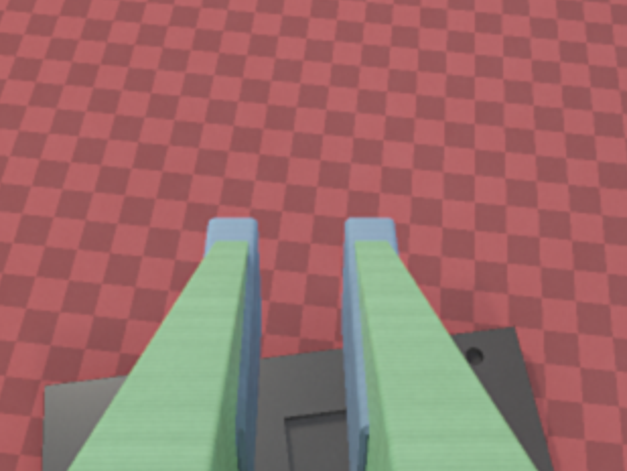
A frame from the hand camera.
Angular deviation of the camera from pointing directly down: 26 degrees
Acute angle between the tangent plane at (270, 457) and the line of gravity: 90 degrees
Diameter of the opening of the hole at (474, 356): 0.8 cm
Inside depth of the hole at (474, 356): 0.6 cm
